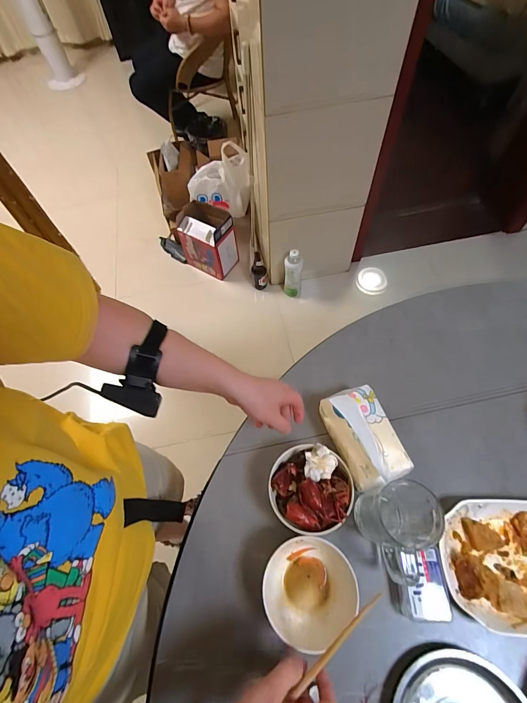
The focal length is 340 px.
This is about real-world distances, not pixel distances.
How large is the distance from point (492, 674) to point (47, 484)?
55.4 cm

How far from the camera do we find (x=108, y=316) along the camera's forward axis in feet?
1.23

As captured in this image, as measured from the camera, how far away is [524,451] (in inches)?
21.92

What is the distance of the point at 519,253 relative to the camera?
6.387 ft

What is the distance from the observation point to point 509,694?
411 mm

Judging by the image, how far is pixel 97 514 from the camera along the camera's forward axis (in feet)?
1.14

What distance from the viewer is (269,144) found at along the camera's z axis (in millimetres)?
1225

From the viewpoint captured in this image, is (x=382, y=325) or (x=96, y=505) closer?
(x=96, y=505)

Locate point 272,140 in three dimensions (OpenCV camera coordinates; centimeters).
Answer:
(3.1, -76.4, 119.9)

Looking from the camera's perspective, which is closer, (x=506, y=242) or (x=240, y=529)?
(x=240, y=529)

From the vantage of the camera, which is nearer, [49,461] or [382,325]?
[49,461]

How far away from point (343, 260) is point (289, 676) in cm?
166.6

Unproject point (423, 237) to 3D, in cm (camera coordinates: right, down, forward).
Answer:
(94.8, -68.5, 201.1)

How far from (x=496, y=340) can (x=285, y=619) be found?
588 millimetres

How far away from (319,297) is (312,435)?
1269mm

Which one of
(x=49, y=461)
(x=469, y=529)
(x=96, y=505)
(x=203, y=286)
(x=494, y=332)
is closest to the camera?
(x=49, y=461)

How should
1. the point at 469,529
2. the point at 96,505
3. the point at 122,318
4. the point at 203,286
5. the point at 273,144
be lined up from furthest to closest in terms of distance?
the point at 203,286
the point at 273,144
the point at 469,529
the point at 122,318
the point at 96,505

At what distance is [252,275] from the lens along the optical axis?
1.79 metres

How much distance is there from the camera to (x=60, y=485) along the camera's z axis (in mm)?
292

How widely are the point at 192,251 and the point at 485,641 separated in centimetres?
174.9

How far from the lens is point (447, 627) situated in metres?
0.46

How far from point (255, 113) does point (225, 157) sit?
0.33m

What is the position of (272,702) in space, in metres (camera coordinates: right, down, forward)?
(0.008, 0.336, 0.330)
